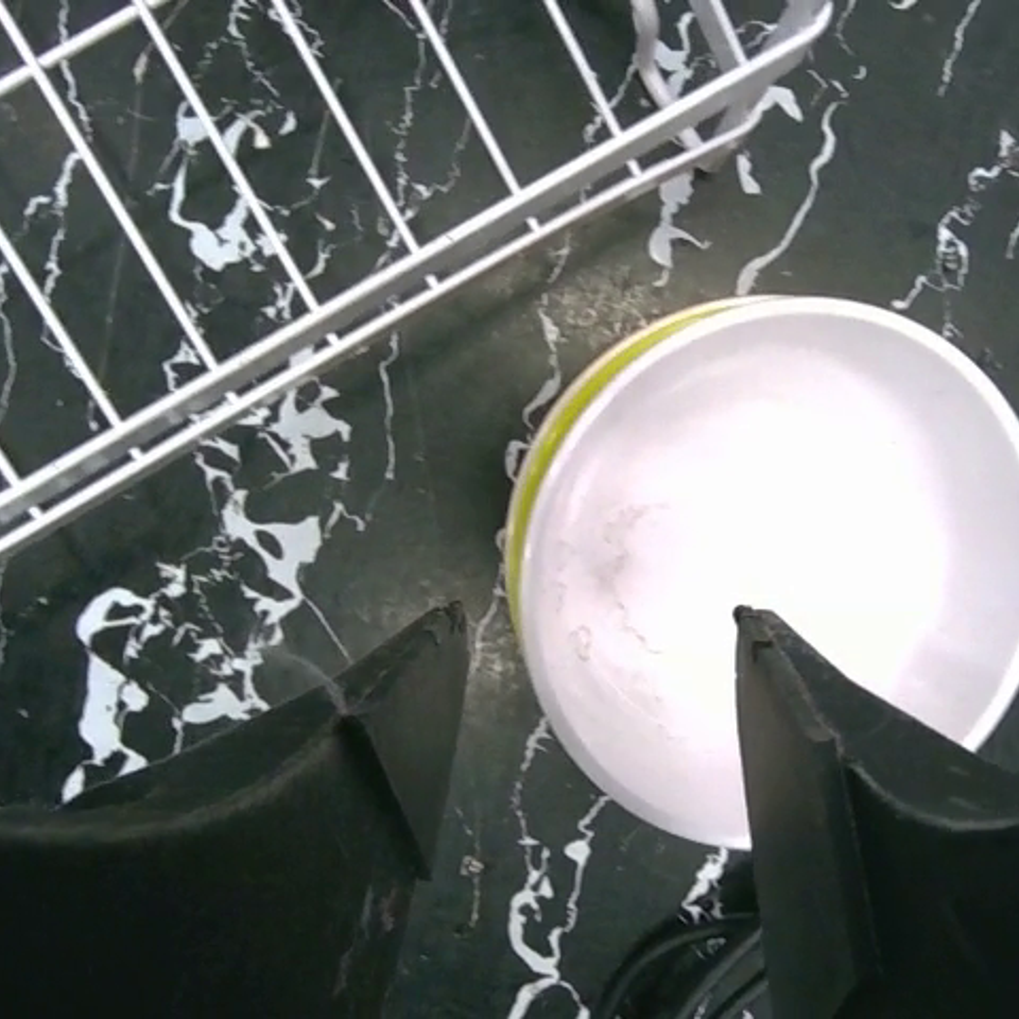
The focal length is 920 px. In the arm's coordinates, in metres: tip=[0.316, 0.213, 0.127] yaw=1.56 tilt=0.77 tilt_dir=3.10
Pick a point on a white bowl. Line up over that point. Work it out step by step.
White bowl: at (782, 465)
Going straight down, the gripper lands at: (595, 577)
Error right in the image ~ 0.039 m
Error up in the image ~ 0.024 m
Image right, in the arm's axes = (cos(yaw), sin(yaw)) = (cos(1.56), sin(1.56)) = (0.011, 1.000)
Image up, in the arm's axes = (-sin(yaw), cos(yaw)) = (-1.000, 0.011)
Move = error right * image right + error up * image up = 0.039 * (0.011, 1.000) + 0.024 * (-1.000, 0.011) = (-0.024, 0.039) m
Target = tip + move = (0.316, 0.213) + (-0.024, 0.039) = (0.292, 0.252) m
Distance to move = sqrt((-0.024)**2 + 0.039**2) = 0.046 m
Lined up to begin with (within 0.02 m)? 0.046 >= 0.02, so no
